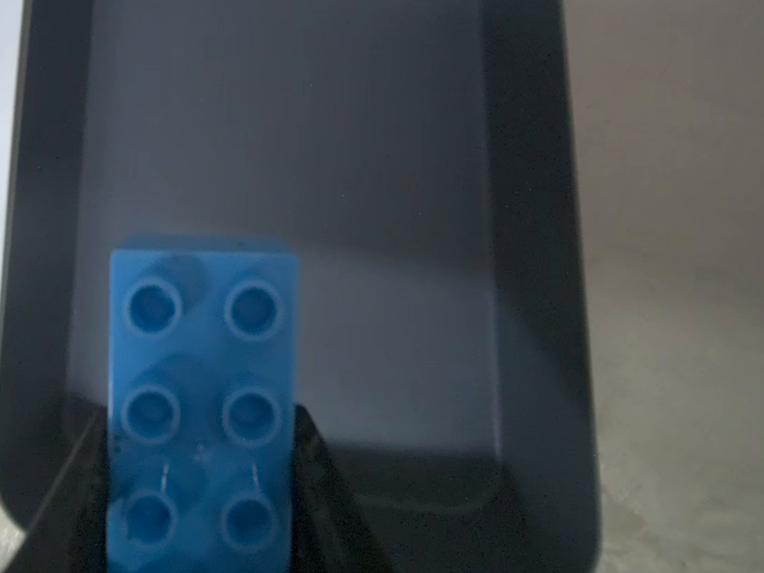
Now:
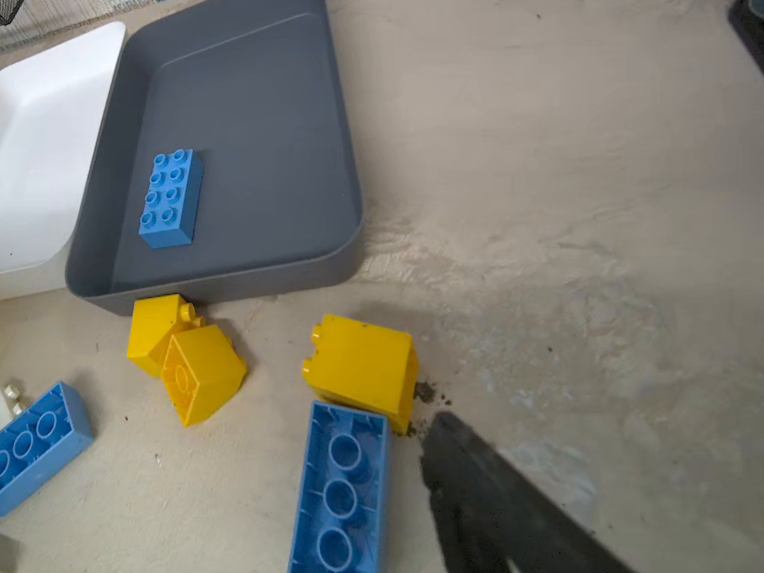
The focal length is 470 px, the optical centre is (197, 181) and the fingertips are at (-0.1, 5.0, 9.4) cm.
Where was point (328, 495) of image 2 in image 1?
out of view
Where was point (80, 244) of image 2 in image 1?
[9, 412]
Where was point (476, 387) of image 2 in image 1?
out of view
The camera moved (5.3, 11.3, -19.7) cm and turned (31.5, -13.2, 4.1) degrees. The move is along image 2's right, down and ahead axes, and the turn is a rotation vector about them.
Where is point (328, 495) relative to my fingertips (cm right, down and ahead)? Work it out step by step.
In image 1: out of view, so can't triangulate
Estimated depth ~ 19.1 cm
Right of the camera ~ 5.4 cm
Down from the camera ~ 12.0 cm
Offset = (right, down, depth) - fingertips = (5.4, 12.0, 19.1) - (-0.1, 5.0, 9.4) = (5.5, 7.0, 9.7) cm
If I closed now, would that point be between the fingertips? no
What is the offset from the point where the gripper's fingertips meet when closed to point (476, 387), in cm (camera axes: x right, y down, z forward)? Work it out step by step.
In image 1: out of view, so can't triangulate
Estimated depth ~ 20.7 cm
Right of the camera ~ 12.3 cm
Down from the camera ~ 8.5 cm
Offset = (right, down, depth) - fingertips = (12.3, 8.5, 20.7) - (-0.1, 5.0, 9.4) = (12.4, 3.5, 11.3) cm
If I closed now, would that point be between the fingertips? no
